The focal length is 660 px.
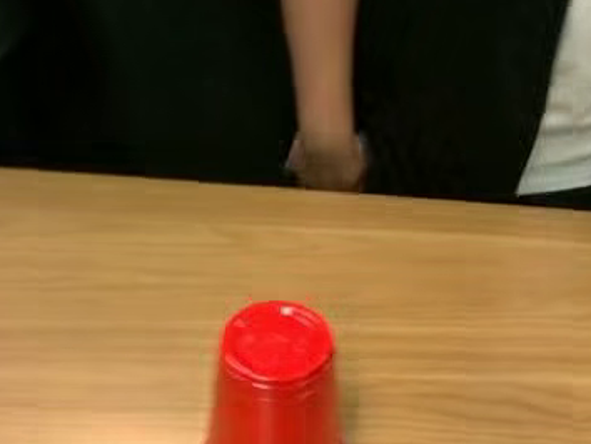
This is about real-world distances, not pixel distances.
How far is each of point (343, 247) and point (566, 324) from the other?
208mm

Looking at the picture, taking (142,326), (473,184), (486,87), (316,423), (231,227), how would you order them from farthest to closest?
(473,184) > (486,87) > (231,227) > (142,326) > (316,423)

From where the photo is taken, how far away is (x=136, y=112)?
0.78m

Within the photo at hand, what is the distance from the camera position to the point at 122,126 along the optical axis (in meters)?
0.79

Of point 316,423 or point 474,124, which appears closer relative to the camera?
point 316,423

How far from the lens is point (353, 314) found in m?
0.53

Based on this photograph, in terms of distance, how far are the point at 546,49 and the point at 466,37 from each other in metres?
0.08

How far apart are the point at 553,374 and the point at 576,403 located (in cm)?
2.9

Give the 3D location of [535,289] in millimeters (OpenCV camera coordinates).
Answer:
(214, 60, 564)

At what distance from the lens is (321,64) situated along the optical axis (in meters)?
0.67

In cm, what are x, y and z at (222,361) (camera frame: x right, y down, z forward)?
(-3.8, 7.5, 34.9)

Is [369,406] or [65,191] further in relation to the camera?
[65,191]

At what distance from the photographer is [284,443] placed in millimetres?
357

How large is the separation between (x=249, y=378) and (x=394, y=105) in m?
0.45

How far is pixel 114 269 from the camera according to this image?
0.56 meters

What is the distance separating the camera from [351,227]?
624 millimetres

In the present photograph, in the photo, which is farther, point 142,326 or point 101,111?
point 101,111

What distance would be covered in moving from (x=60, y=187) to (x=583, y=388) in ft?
1.66

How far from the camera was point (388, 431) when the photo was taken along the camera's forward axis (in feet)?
1.45

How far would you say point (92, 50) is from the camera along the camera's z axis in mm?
741

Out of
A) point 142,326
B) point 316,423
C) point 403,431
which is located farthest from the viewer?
point 142,326

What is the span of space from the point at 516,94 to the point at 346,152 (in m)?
0.19

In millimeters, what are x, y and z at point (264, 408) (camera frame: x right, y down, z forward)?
(-16, 99, 344)
